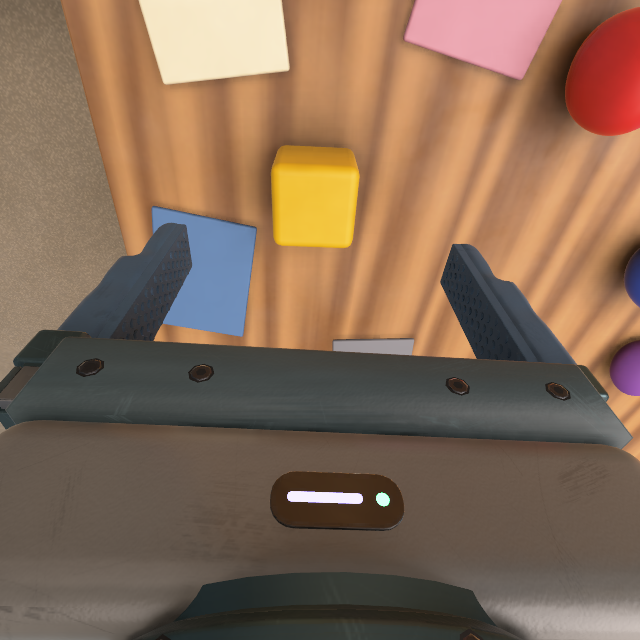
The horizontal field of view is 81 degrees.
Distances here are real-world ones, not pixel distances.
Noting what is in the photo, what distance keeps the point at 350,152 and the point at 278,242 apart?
0.244 feet

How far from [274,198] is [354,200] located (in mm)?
48

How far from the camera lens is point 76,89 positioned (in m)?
0.870

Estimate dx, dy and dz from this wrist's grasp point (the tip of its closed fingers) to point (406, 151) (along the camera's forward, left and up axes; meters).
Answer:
(0.092, -0.059, 0.086)

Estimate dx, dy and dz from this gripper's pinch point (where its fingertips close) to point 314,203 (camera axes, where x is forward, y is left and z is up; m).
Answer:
(0.060, 0.003, 0.041)

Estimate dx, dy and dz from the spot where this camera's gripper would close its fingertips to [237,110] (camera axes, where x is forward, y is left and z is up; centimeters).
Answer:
(7.6, 5.3, 10.6)

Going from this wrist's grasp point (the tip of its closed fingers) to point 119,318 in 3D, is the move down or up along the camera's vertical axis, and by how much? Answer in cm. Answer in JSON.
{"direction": "down", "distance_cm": 2.8}

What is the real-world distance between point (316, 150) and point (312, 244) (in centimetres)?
6.0

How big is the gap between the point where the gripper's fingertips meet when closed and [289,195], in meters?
0.075

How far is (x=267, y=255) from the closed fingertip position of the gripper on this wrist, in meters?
0.148

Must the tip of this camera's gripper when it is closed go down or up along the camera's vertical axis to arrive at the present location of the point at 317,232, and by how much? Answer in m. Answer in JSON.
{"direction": "up", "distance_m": 0.027}

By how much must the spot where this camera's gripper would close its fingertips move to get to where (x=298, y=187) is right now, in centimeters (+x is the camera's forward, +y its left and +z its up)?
(5.5, 1.3, 4.9)

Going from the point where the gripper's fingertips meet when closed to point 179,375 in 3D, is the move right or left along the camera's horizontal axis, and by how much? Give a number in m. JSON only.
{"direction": "left", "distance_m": 0.027}

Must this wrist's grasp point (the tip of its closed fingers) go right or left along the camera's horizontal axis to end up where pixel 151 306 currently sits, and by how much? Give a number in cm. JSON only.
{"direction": "left", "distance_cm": 5.4}

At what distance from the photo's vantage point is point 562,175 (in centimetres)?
26.3

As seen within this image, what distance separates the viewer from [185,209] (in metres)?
0.277

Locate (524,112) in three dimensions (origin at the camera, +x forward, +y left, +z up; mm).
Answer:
(239, -131, 133)

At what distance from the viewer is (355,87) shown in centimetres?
23.0

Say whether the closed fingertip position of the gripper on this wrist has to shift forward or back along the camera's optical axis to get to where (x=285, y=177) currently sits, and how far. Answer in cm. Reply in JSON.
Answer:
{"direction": "forward", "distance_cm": 5.1}

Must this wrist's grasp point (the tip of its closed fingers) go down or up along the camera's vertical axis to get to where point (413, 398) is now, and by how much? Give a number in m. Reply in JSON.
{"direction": "down", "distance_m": 0.043}
